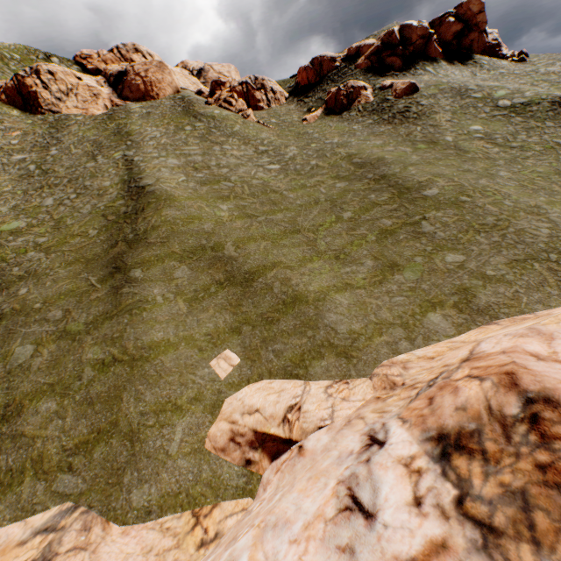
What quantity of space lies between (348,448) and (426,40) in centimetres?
5239

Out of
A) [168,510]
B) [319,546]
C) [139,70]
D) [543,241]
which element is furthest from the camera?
[139,70]

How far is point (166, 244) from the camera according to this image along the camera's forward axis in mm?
18547

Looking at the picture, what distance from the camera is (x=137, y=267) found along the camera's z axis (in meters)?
17.4

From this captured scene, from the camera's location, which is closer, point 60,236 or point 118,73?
point 60,236

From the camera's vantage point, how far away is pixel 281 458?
957cm

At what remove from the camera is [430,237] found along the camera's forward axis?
56.4ft

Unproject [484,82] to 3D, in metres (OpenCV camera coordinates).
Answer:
(25.82, -25.04, 35.53)

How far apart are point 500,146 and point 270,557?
3330 cm

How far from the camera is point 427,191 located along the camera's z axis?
20.6m

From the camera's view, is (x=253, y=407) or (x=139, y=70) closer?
(x=253, y=407)

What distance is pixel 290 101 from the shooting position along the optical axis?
4769 cm

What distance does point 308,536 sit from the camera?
17.5ft

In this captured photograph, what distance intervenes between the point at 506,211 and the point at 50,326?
27600 mm

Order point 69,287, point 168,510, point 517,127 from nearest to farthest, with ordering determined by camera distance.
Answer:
point 168,510 < point 69,287 < point 517,127

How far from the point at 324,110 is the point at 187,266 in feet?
114

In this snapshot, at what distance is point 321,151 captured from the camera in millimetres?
30328

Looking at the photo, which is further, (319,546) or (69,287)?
(69,287)

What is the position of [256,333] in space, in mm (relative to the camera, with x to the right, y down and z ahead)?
(-1200, 2639, 13961)

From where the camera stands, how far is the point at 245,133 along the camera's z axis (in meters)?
34.4

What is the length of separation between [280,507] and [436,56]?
178 feet

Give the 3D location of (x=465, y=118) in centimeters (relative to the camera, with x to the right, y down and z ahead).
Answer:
(1944, -1704, 2955)

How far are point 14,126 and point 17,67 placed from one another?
84.4ft
